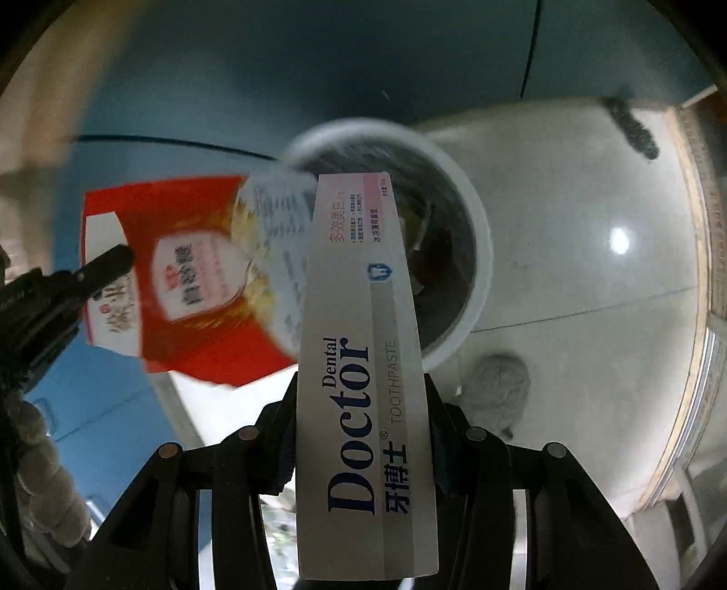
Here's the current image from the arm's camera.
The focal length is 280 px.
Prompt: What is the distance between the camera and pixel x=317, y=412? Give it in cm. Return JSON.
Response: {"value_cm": 8.6}

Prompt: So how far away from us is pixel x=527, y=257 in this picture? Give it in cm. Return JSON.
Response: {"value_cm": 33.6}

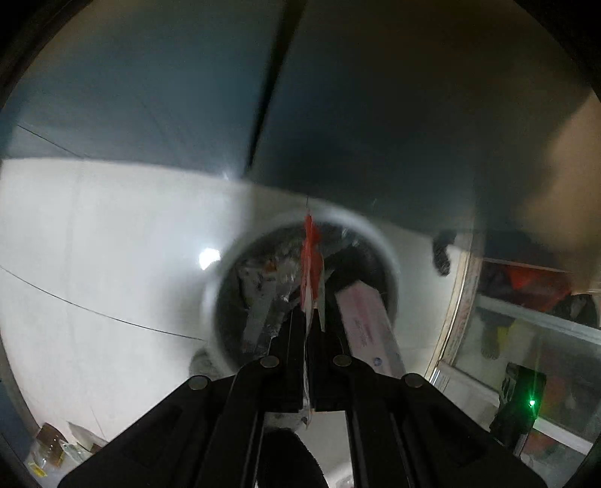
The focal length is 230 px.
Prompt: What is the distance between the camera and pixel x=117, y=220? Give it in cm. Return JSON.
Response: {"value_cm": 37.6}

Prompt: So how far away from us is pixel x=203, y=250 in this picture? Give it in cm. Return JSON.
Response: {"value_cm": 43.9}

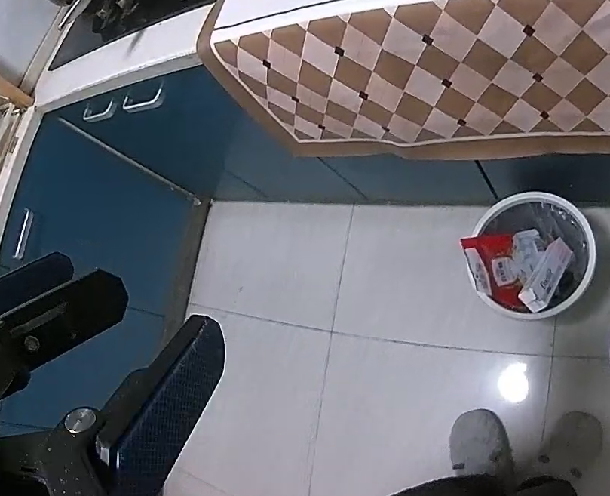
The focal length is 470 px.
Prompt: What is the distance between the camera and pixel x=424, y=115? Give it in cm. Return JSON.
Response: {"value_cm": 62.5}

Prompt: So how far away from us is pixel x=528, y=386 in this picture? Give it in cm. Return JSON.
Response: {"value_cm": 92.5}

